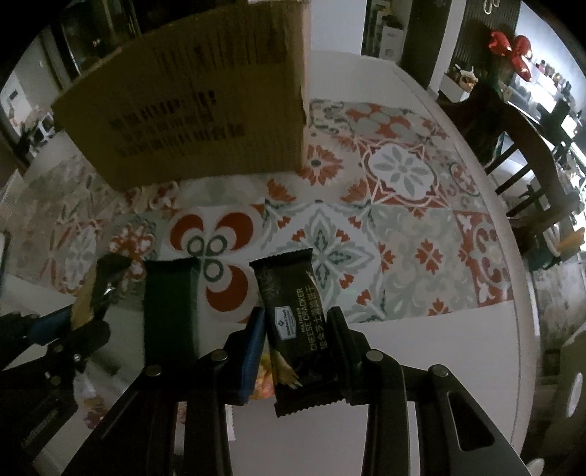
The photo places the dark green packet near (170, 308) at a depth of 13.9 cm.
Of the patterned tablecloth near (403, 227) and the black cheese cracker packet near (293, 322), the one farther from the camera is the patterned tablecloth.
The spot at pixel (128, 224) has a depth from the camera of 18.2 cm.
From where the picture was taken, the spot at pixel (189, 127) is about 14.0 cm away.
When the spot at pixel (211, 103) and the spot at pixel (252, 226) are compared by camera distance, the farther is the spot at pixel (252, 226).
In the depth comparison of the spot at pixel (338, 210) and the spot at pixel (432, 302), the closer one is the spot at pixel (432, 302).
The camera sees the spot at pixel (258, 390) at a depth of 11.3 cm.
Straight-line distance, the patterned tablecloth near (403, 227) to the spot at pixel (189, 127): 19.0 cm.
